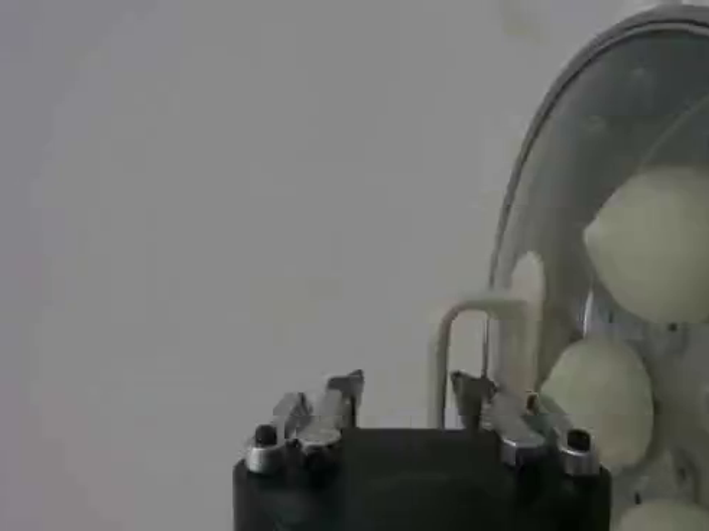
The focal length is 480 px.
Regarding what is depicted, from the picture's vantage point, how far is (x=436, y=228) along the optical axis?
0.53 metres

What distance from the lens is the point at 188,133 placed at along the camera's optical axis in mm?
531

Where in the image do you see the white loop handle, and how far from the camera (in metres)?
(464,338), 0.535 metres

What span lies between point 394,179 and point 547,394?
1.033ft

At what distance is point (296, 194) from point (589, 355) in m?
0.36

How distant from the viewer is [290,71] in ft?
1.73

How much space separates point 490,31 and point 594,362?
0.42 m

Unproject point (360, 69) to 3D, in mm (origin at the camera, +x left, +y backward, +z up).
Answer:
(-7, -527, 217)

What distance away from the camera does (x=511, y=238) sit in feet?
0.99

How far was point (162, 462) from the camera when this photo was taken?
55.5 centimetres

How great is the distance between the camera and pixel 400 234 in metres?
0.53

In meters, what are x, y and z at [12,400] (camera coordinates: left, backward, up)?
(0.373, -0.542, -0.147)

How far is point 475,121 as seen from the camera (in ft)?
1.73

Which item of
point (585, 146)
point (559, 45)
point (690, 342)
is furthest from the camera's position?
point (559, 45)

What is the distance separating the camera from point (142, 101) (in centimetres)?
53.1

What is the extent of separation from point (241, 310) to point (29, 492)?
30.5 cm

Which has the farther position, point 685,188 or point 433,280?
point 433,280

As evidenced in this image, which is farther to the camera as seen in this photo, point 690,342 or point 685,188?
point 690,342
